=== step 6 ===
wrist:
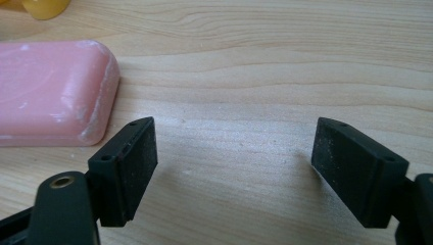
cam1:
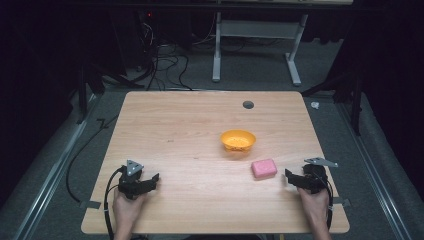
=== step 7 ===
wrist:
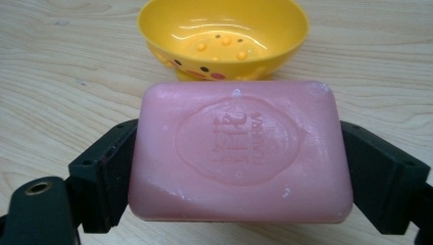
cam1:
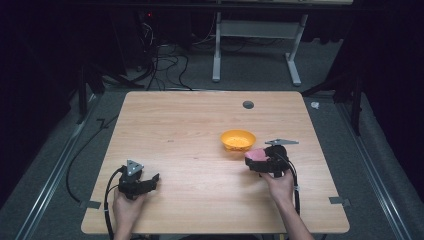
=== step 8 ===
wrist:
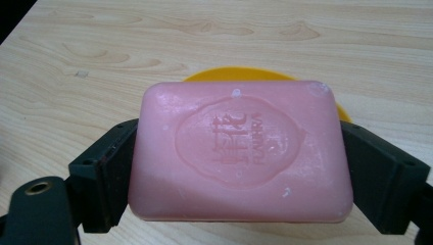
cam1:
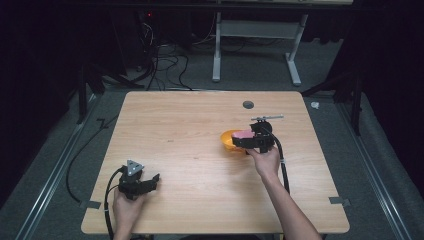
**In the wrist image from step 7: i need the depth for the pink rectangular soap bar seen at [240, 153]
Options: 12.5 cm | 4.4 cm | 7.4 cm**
7.4 cm

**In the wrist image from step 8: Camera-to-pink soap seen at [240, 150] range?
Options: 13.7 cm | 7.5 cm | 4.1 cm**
7.5 cm

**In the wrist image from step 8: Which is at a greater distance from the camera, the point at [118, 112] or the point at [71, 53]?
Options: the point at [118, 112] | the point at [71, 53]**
the point at [71, 53]

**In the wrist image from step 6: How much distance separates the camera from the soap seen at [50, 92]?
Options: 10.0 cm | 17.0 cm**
10.0 cm

